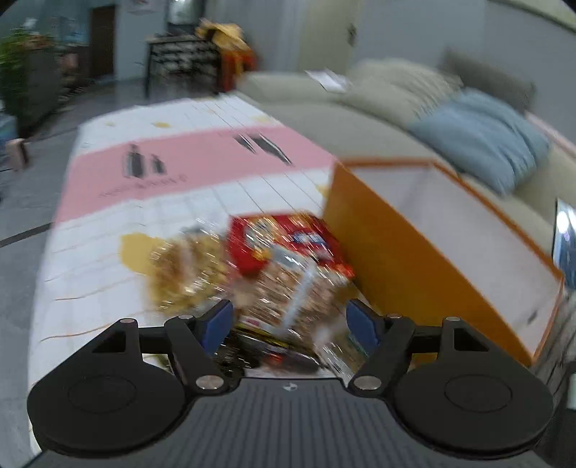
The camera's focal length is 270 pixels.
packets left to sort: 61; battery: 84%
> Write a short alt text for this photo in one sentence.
A black gripper reaches toward a pile of wrapped packets beside an open cardboard box.
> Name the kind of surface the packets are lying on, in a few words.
A white and pink tabletop
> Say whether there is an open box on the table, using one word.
Yes
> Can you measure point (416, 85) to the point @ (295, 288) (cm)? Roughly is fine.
103 centimetres
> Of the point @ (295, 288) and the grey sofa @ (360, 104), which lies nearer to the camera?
The point @ (295, 288)
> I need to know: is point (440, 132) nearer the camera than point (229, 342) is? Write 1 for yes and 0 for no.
0
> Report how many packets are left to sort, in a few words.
61 packets
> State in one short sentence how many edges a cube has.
A cube has 12 edges.
